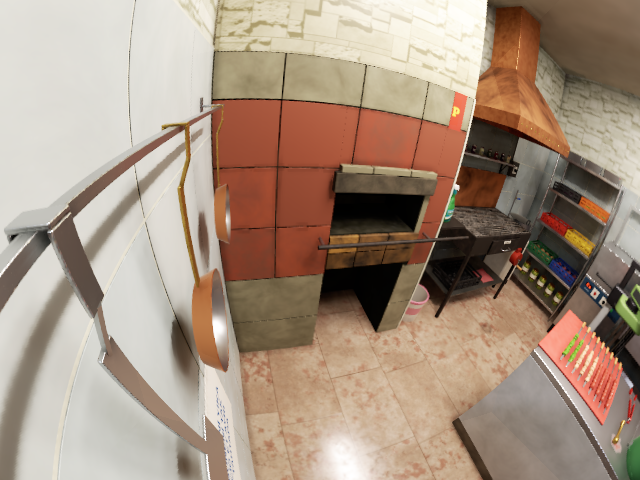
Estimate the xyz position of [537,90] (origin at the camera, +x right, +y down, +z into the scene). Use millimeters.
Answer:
(1894, -1302, 1358)

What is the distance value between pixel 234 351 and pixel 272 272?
0.562 m

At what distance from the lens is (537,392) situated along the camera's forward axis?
2.397 feet

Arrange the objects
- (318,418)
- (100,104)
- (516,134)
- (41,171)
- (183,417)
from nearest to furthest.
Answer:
(41,171) → (100,104) → (183,417) → (318,418) → (516,134)

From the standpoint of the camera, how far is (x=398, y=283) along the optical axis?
1694mm

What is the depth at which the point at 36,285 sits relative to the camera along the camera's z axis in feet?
0.288

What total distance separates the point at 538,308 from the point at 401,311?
2170 millimetres

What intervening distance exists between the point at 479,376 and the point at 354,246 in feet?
5.279

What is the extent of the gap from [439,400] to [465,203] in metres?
1.824

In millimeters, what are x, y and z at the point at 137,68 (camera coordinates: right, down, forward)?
(-231, -217, 211)

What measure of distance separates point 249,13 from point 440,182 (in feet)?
4.175

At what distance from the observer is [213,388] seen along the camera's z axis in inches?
23.13

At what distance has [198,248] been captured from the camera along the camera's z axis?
0.679 meters

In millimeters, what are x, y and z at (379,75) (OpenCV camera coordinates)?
(258, -714, 925)

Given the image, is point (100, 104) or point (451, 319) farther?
point (451, 319)

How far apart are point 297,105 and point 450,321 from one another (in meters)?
2.237

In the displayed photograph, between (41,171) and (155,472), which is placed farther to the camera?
(155,472)

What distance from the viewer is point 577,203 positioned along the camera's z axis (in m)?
1.765

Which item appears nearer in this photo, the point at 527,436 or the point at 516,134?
the point at 527,436

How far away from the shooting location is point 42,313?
0.089m

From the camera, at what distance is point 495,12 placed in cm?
121.9

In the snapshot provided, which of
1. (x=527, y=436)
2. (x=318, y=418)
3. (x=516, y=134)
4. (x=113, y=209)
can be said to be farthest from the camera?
(x=516, y=134)

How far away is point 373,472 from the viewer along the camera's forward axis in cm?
102.3
